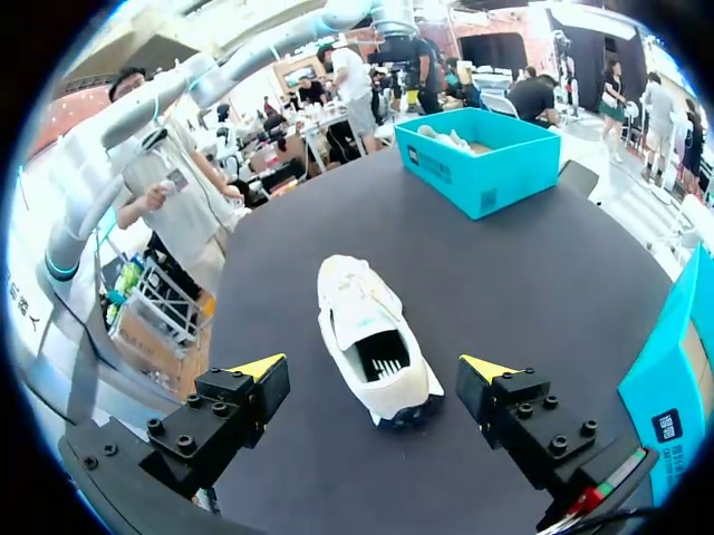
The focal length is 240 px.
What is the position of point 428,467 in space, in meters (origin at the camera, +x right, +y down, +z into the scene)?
(0.065, 0.228, 0.201)

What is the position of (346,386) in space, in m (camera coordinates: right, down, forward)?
(-0.038, 0.157, 0.302)

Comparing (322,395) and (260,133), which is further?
(260,133)

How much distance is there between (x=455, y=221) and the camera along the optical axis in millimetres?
456

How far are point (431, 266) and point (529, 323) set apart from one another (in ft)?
0.629

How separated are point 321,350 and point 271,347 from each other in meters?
0.107

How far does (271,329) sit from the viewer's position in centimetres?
40.9

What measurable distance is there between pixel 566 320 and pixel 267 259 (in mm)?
654

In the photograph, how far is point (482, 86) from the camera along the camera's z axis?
1.984 metres

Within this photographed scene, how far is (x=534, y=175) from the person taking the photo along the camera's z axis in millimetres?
400

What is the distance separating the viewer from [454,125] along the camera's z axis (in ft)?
2.070

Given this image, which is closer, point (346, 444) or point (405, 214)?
point (346, 444)

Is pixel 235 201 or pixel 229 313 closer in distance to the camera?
pixel 229 313

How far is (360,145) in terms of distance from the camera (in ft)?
7.766

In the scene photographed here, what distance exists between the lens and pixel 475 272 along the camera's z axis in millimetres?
364

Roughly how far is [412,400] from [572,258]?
1.230ft

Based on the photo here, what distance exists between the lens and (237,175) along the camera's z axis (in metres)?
2.545
